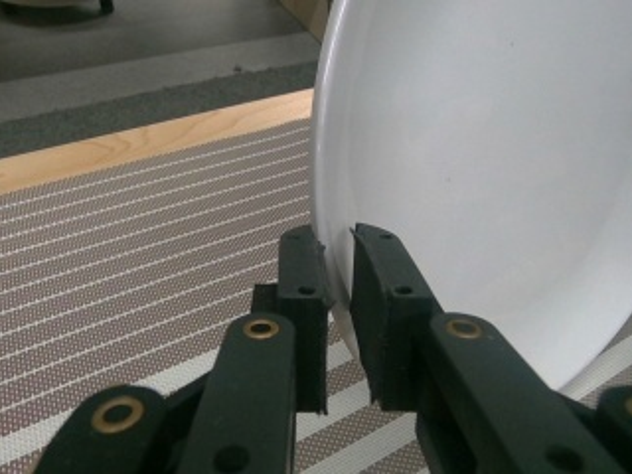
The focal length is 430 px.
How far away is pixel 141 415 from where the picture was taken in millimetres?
56

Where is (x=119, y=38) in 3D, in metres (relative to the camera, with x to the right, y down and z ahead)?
(-0.688, -0.694, 1.452)

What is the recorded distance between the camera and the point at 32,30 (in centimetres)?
142.1

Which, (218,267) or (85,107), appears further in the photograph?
(85,107)

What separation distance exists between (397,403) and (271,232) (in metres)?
0.189

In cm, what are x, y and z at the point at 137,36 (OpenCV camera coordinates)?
(-63.5, -71.2, 147.7)

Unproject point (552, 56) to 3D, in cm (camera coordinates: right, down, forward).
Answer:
(8.6, -6.6, 16.0)

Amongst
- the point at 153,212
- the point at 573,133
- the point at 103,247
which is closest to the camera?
the point at 573,133

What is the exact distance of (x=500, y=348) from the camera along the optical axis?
67mm

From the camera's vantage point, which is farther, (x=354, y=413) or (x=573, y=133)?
(x=354, y=413)

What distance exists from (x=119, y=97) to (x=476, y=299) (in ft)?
4.379

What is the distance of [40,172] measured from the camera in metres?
0.268

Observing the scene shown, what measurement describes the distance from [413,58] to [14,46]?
5.584 feet

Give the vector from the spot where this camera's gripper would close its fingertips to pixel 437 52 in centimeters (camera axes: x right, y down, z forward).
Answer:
(3.2, -6.1, 1.1)

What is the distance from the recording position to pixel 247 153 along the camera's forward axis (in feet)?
0.999

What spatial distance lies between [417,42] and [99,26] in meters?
1.733

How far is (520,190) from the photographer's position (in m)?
0.169

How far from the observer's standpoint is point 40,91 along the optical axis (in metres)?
1.225

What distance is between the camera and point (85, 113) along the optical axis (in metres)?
1.187

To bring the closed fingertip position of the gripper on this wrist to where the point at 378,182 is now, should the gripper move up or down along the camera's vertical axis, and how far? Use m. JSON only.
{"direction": "up", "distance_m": 0.023}

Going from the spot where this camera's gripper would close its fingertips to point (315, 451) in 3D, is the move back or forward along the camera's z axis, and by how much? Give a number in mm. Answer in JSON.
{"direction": "forward", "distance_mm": 74}

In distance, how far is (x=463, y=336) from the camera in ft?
0.231

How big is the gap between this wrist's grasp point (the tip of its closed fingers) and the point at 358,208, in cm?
1.7

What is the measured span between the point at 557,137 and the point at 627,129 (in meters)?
0.037

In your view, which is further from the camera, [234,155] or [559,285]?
[234,155]

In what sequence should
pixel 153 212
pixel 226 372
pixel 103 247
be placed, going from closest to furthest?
pixel 226 372
pixel 103 247
pixel 153 212

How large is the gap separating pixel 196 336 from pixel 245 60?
4.659 feet
